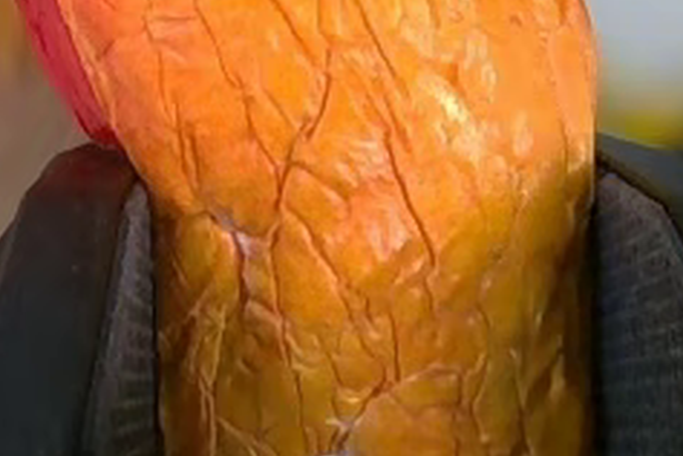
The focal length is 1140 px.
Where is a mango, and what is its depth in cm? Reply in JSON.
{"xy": [329, 200], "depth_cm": 7.8}
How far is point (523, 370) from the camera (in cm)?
8.1
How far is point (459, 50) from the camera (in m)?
0.082
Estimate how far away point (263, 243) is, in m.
0.078
